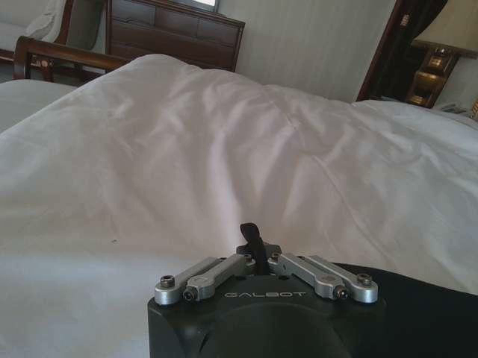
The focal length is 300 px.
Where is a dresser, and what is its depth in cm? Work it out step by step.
Location: (202, 37)
Endpoints: (106, 24), (240, 40)
Size in pixels = √((240 - 106)² + (40 - 24)²) = 135 px
True size ≈ 114.3 cm
Depth = focal length × true size / size in pixels = 300 × 114.3 / 135 = 254.0 cm
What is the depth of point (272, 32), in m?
3.104
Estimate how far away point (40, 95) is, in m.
1.044
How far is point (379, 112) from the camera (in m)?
1.342
